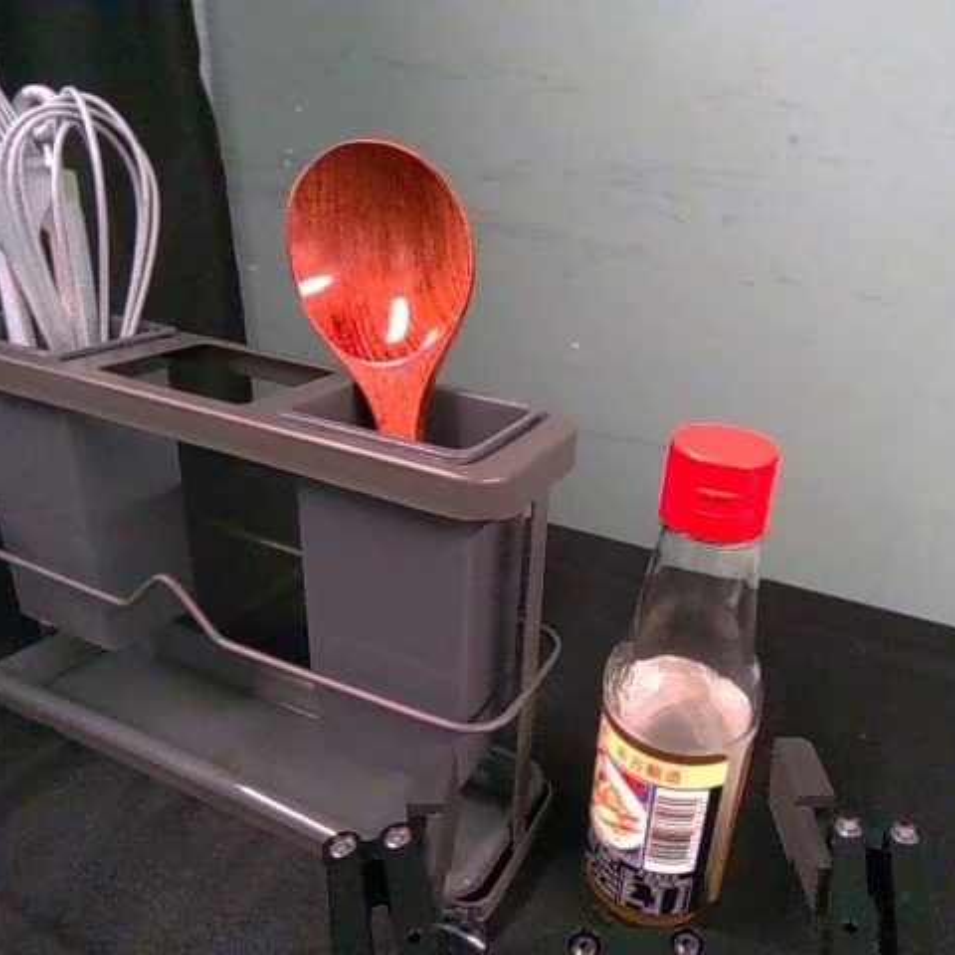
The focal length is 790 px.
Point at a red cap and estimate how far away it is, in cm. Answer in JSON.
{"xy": [719, 466], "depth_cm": 19.4}
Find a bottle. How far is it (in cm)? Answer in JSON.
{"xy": [685, 677], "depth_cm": 22.0}
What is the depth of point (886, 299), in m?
0.667
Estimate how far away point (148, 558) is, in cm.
30.8
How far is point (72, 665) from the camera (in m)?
0.344
